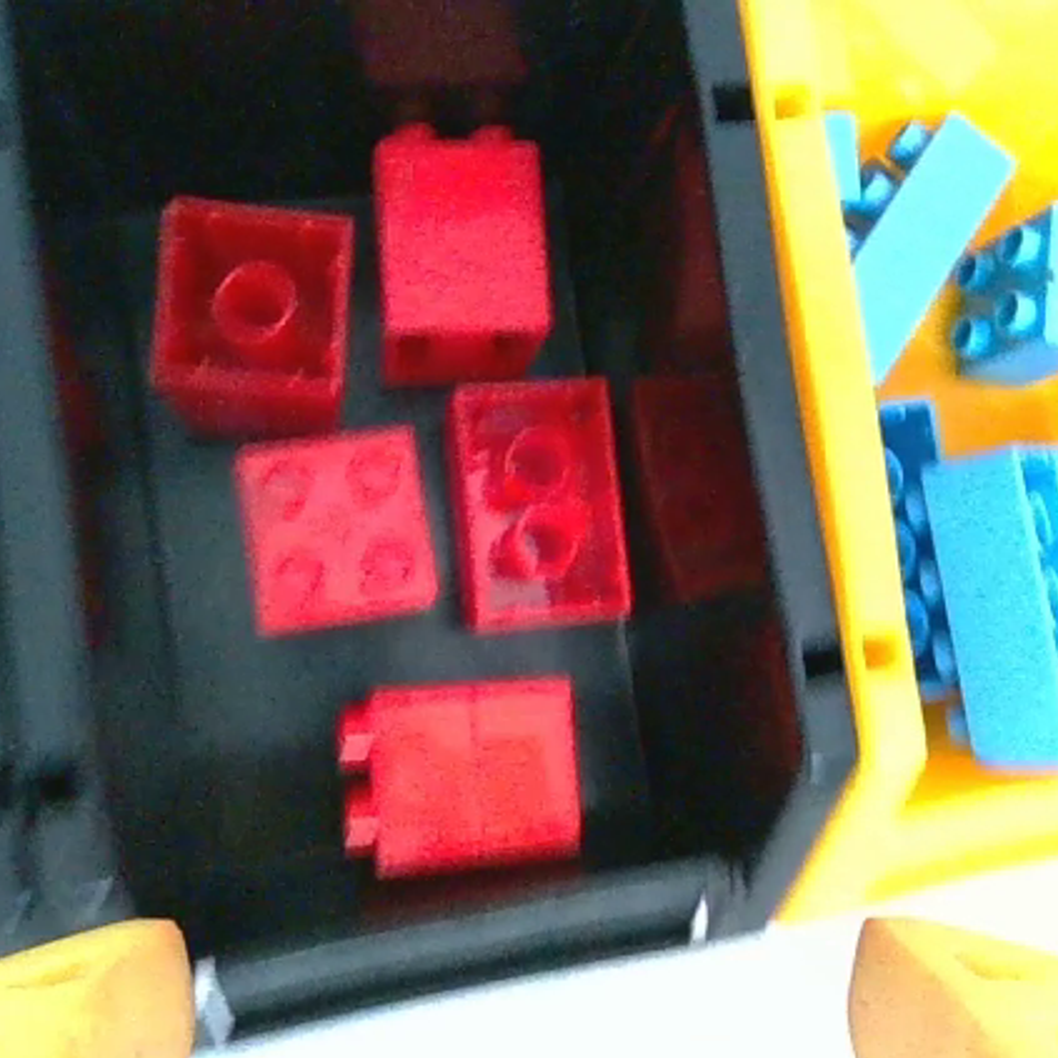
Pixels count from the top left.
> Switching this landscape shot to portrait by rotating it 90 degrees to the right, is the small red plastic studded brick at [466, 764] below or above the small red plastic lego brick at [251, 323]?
Below.
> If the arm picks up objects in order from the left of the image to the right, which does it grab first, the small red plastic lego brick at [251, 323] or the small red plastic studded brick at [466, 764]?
The small red plastic lego brick.
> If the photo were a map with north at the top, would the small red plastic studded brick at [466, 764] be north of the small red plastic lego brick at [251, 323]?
No.
